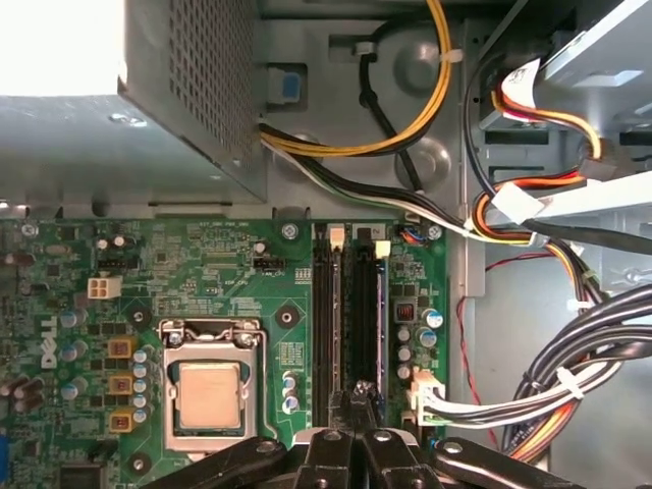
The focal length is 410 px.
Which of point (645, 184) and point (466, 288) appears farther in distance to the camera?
point (466, 288)

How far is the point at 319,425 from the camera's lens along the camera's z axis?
197mm

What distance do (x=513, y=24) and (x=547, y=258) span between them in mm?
117

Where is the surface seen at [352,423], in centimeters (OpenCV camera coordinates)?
(0.9, 5.2, 12.2)

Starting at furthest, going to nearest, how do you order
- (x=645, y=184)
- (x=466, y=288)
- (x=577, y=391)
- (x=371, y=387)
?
(x=466, y=288)
(x=371, y=387)
(x=577, y=391)
(x=645, y=184)

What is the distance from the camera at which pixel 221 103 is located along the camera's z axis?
122 millimetres

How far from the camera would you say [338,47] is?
21.4 centimetres

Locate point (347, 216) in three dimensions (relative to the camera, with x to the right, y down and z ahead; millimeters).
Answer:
(12, -18, 212)

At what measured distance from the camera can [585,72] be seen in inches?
5.49

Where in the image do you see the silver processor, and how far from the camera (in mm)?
(207, 391), 197 mm

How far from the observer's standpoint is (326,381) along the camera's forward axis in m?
0.191

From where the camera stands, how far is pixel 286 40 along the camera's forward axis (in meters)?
0.214

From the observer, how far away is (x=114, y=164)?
0.116 meters

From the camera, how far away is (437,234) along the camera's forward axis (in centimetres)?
20.2

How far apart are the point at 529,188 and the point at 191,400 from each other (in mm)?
179

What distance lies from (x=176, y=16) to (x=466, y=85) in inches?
6.55

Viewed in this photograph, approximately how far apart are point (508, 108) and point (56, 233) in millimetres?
217

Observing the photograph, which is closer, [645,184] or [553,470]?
[645,184]

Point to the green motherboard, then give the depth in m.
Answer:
(255, 337), 0.200 m
